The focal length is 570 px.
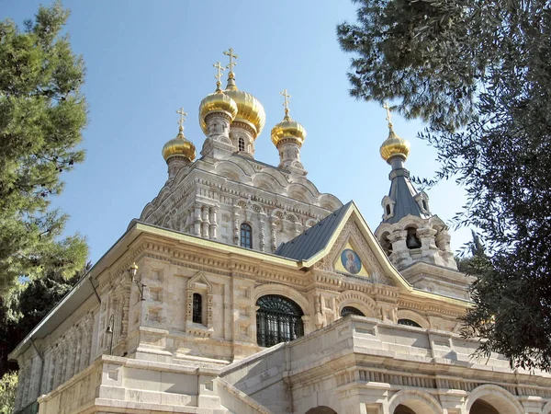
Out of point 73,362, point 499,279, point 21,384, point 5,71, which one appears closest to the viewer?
point 499,279

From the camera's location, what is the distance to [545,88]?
7.01 metres

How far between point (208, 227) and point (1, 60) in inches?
575

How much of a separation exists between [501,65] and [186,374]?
280 inches

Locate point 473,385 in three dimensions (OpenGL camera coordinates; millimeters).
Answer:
(4383, -3936, -12656)

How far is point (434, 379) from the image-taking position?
12.1 metres

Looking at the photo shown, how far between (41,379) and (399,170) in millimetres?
21783

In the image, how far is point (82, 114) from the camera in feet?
35.4

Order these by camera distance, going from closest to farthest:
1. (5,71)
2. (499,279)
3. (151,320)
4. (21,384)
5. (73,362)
(499,279), (5,71), (151,320), (73,362), (21,384)

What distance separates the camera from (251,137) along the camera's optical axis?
103 feet

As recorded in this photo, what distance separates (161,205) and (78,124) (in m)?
17.9

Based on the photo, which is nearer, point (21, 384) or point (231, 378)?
point (231, 378)

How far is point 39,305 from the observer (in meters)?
29.6

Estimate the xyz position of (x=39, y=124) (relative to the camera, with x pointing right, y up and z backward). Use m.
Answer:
(-4.20, 1.47, -10.19)

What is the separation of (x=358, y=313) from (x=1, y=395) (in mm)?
16907

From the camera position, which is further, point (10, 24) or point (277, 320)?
point (277, 320)

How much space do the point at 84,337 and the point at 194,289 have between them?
5689 millimetres

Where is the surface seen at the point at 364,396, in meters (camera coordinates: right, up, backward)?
(1.67, -3.58, -10.78)

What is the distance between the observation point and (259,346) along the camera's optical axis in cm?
1578

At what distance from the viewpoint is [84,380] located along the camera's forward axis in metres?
9.97

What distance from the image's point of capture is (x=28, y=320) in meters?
29.2

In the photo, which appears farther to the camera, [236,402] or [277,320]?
[277,320]

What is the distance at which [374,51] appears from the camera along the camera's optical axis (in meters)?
11.0
